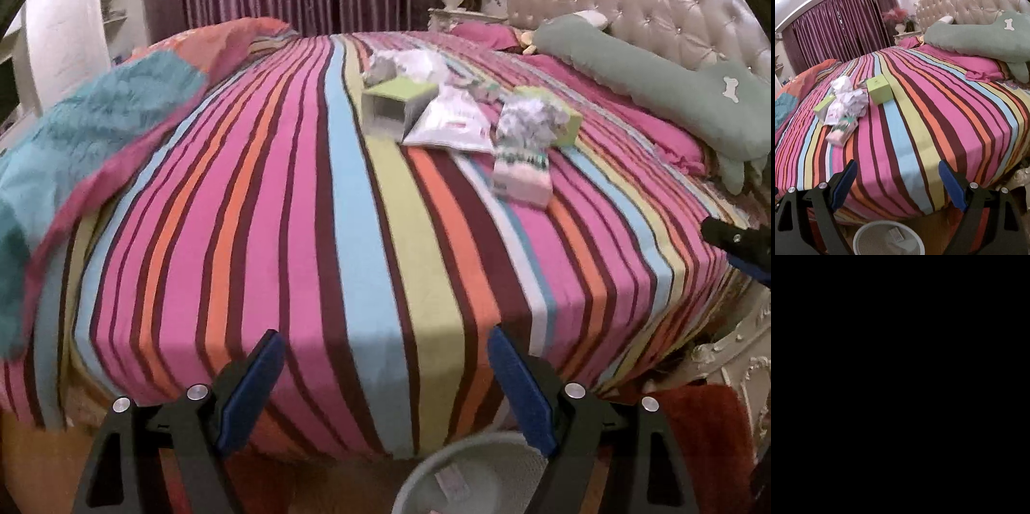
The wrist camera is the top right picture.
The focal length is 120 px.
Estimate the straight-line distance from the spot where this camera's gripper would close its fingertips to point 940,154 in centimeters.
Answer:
9.0

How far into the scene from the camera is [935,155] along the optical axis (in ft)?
0.62

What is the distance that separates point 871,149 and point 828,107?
0.713ft

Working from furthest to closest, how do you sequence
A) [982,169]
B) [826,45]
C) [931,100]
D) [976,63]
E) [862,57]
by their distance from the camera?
[826,45] > [862,57] > [976,63] > [931,100] > [982,169]

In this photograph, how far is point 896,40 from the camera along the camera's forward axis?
5.773 feet

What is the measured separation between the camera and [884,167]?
0.19 meters

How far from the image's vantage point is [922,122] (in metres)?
0.24

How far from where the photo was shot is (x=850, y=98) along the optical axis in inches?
10.09

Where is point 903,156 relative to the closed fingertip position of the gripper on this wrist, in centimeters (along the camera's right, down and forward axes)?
(0.5, 1.1, 7.1)

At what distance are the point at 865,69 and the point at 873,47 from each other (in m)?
2.26

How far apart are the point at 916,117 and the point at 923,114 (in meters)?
0.02

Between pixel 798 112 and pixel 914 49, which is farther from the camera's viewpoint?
pixel 914 49

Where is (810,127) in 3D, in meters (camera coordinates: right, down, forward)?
(-0.321, 0.000, 0.330)

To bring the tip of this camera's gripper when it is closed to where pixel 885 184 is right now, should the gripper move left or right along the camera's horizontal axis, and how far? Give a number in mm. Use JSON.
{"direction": "left", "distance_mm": 25}

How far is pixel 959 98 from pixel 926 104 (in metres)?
0.09

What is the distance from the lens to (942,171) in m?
0.10

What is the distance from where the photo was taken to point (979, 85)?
295 millimetres

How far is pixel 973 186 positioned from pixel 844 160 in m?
0.22

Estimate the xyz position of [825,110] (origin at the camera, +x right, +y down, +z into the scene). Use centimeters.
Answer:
(-23.8, -5.6, 31.6)

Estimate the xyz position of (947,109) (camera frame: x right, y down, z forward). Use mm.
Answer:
(99, -39, 248)

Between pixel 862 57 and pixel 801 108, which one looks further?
pixel 862 57

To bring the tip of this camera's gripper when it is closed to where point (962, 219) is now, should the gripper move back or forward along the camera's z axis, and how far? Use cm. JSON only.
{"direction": "back", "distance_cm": 8.6}

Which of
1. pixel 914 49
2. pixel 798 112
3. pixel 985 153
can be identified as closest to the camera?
pixel 985 153

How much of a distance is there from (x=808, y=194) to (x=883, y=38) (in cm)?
301.9

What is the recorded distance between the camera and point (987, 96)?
0.814 ft

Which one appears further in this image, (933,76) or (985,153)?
(933,76)

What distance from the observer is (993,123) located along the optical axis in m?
0.20
